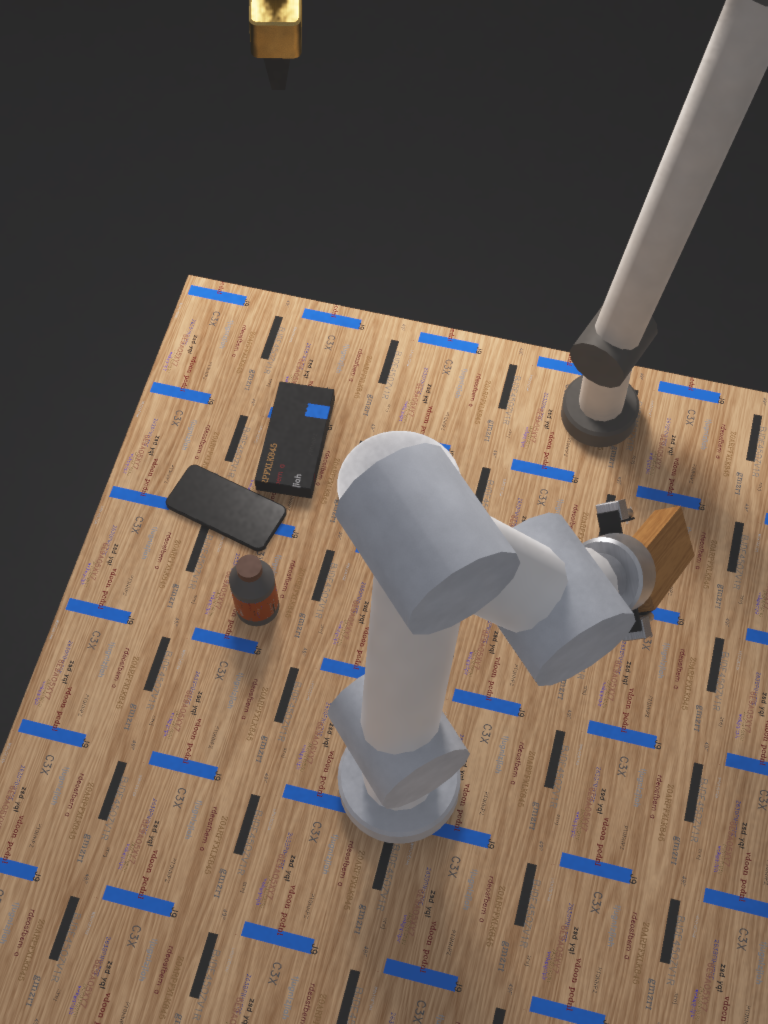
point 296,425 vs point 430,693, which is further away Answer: Point 296,425 is deeper.
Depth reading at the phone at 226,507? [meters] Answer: Somewhere near 1.96m.
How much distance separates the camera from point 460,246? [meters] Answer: I'd estimate 3.05m.
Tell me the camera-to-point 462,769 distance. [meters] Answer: About 1.80m from the camera.
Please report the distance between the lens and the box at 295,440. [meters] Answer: Its depth is about 1.98m.
